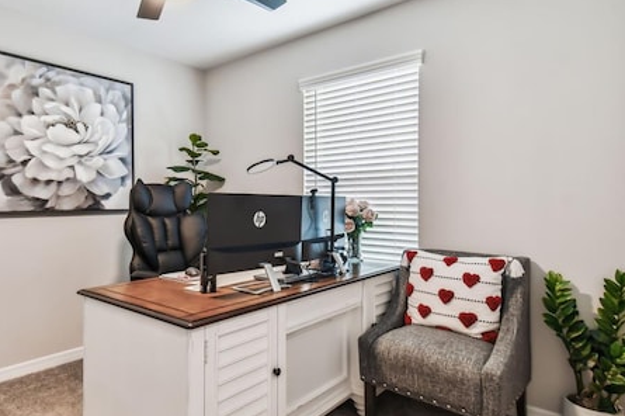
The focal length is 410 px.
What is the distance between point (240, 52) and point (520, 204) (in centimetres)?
252

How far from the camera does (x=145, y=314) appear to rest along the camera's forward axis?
1454mm

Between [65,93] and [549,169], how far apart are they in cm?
315

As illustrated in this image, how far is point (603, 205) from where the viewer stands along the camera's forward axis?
2198mm

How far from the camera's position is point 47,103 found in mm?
2694

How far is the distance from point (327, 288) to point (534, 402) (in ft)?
4.34

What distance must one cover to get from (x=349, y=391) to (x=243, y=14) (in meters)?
2.53

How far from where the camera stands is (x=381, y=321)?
7.59 ft

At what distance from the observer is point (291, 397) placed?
2.00 m

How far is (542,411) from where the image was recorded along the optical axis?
2332mm

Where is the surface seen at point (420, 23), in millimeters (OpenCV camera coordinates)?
(682, -1194, 2721)

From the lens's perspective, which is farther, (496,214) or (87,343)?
(496,214)

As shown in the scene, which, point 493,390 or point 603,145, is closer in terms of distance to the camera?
point 493,390

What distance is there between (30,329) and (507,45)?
11.7ft

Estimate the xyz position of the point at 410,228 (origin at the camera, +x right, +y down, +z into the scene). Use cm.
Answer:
(63, 13, 280)

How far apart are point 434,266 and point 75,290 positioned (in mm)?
2576

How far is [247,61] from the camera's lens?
366 cm

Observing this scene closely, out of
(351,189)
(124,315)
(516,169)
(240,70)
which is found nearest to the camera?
(124,315)

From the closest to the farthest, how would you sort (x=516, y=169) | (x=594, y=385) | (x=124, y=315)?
(x=124, y=315) < (x=594, y=385) < (x=516, y=169)

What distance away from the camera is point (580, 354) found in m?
2.05

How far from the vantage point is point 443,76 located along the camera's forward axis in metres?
2.65

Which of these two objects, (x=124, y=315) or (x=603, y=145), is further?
(x=603, y=145)

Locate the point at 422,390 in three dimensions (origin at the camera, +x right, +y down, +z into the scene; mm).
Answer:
(489, 832, 1957)
